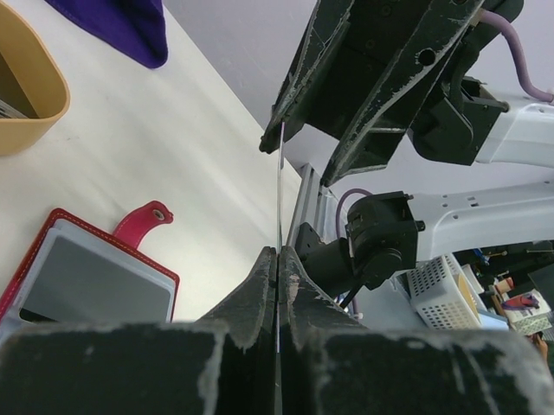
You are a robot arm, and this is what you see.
### closer one? the surface at (151, 169) / the surface at (102, 209)
The surface at (102, 209)

### Distance between the surface at (64, 22) and the surface at (151, 169) please
About 15.9 centimetres

### please estimate depth for the surface at (211, 42)
About 64.7 centimetres

